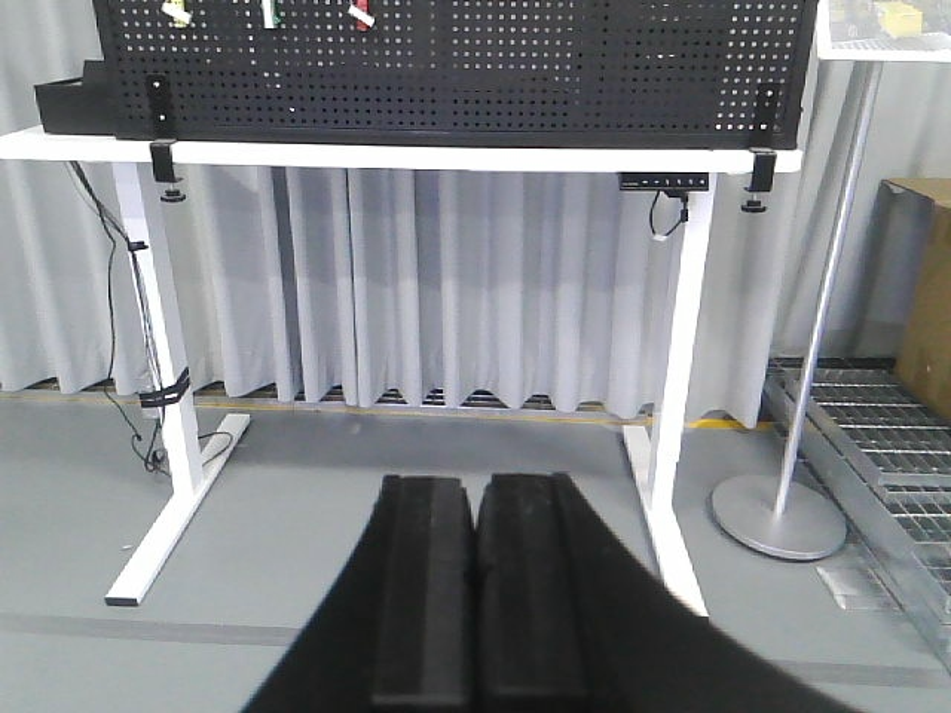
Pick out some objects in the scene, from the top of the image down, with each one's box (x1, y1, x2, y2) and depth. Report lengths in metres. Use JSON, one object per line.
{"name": "black pegboard", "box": [94, 0, 816, 149], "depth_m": 1.039}
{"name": "gray curtain", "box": [0, 0, 951, 423], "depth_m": 1.886}
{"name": "metal grate platform", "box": [834, 33, 951, 52], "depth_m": 1.179}
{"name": "black box", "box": [34, 61, 116, 135], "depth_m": 1.110}
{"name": "metal stand", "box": [712, 62, 883, 560], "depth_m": 1.579}
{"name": "metal stand", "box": [106, 163, 250, 606], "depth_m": 1.666}
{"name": "metal stand", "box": [623, 174, 716, 616], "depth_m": 1.590}
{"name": "metal grate platform", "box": [765, 362, 951, 668], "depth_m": 1.539}

